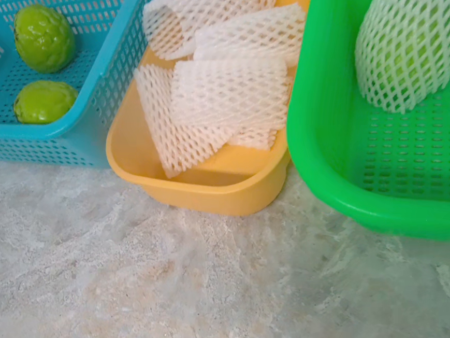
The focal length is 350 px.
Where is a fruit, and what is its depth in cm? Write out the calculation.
Position in the image: (44, 37)
Endpoints: (16, 47), (70, 27)
Apparent size = √((70 − 16)² + (47 − 27)²) = 58 px
Real size ≈ 7.1 cm
Distance from the camera = focal length × real size ÷ apparent size = 350 × 7.1 ÷ 58 = 42.8 cm
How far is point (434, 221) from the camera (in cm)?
17.3
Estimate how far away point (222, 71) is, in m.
0.31
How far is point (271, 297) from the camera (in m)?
0.28
